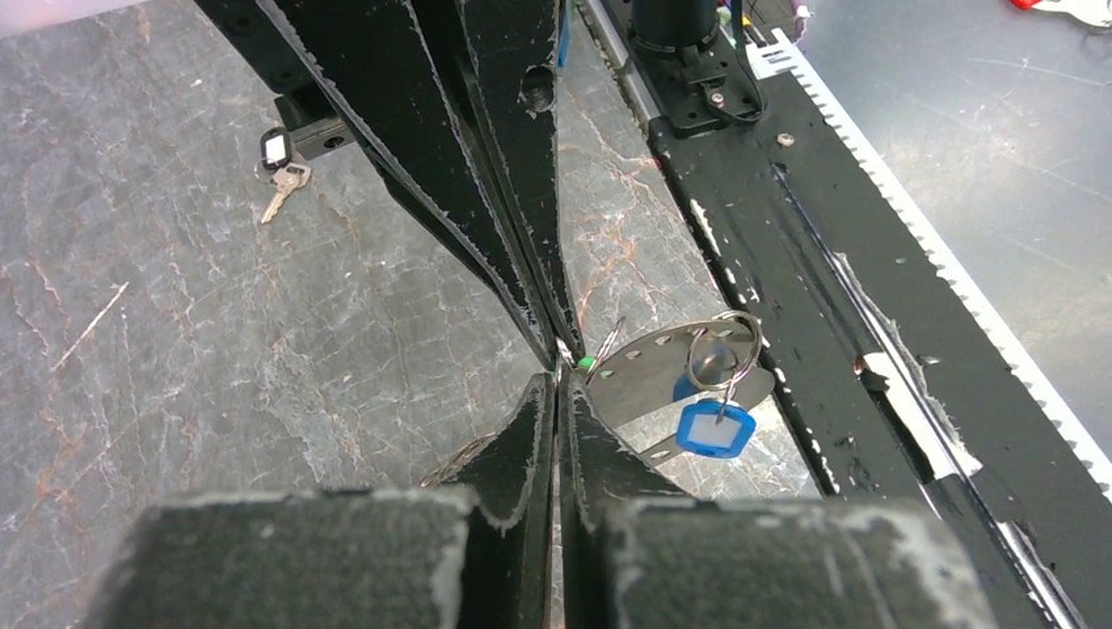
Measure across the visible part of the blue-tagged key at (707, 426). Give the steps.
True size ~ 2.2 cm
Edge pixels: (681, 418), (748, 440)
Size in the image = sqrt((748 - 681)**2 + (440 - 418)**2) = 71 px
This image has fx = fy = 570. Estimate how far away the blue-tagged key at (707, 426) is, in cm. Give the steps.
Distance = focal length * true size / size in the image = 570 * 2.2 / 71 = 17.7 cm
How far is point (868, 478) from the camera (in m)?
0.278
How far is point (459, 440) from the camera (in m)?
0.307
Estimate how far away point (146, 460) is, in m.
0.319
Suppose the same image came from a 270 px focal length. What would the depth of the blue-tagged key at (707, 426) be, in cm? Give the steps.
Distance = focal length * true size / size in the image = 270 * 2.2 / 71 = 8.4 cm
